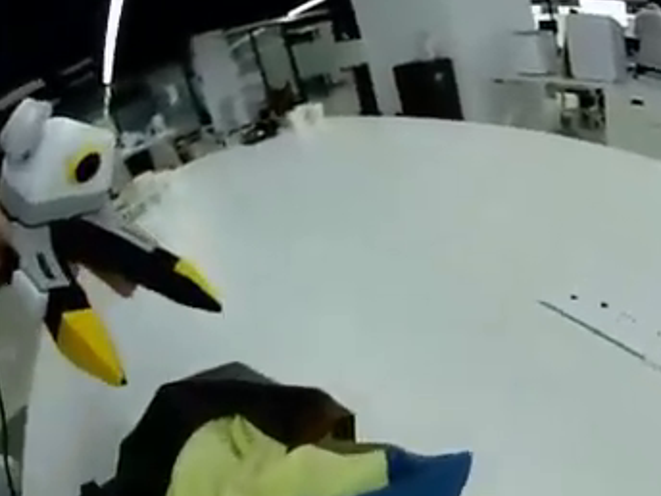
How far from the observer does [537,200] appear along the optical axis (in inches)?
22.10

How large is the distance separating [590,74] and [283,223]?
2.06 metres

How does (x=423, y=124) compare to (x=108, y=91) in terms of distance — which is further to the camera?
(x=108, y=91)

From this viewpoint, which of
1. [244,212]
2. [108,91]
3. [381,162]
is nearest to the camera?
[244,212]

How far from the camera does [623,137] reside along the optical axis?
1.69 m

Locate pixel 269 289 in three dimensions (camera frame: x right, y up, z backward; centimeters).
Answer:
(-7.7, -5.1, -51.3)

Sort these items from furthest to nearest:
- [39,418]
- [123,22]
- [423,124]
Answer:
1. [123,22]
2. [423,124]
3. [39,418]

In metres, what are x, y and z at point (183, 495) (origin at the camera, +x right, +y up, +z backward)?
(-0.086, -0.136, -0.189)

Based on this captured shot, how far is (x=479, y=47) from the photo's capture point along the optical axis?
2.44 meters

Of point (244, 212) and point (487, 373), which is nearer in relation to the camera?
point (487, 373)

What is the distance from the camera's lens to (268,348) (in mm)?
404

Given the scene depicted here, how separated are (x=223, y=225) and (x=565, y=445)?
701 mm

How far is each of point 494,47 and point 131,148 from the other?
4.78 meters

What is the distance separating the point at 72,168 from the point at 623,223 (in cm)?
60.6

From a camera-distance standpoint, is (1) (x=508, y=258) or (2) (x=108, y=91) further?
(2) (x=108, y=91)

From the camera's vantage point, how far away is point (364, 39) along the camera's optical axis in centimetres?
310.4

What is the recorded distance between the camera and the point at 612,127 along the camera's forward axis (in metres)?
1.72

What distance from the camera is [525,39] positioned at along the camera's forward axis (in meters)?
2.02

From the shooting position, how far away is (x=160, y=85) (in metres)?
5.32

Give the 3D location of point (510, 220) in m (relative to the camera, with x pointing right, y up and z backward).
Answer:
(0.245, 0.047, -0.526)

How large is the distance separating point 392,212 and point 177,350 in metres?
0.38

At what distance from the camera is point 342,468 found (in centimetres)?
18.9

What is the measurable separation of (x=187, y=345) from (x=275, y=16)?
20.243 ft
